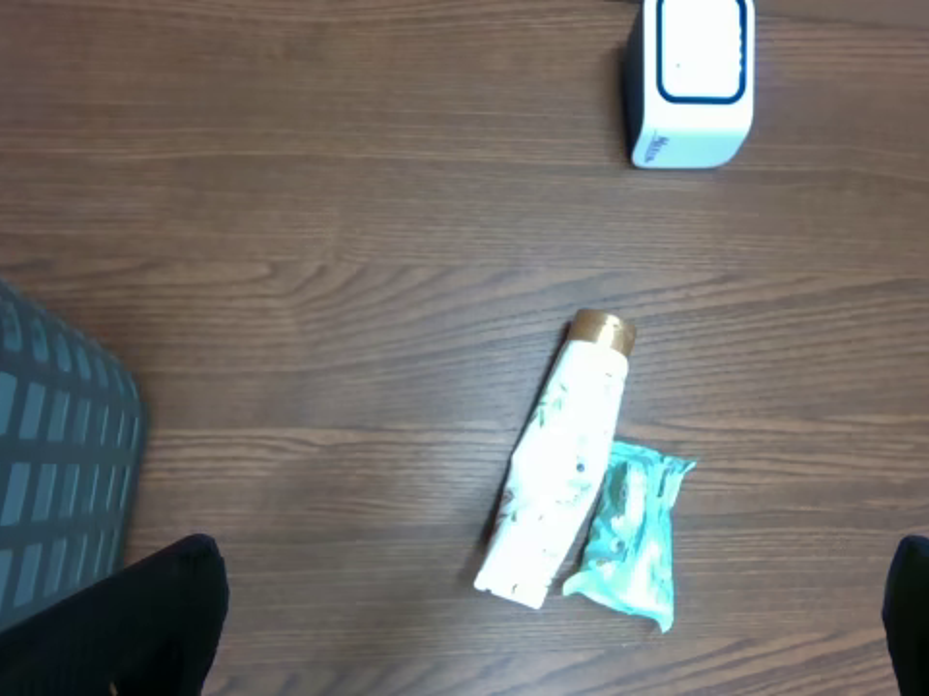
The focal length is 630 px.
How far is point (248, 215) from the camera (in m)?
0.471
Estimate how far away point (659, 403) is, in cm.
49.1
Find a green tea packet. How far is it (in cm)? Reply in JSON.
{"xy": [622, 579], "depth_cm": 42.5}
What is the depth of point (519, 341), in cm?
48.4
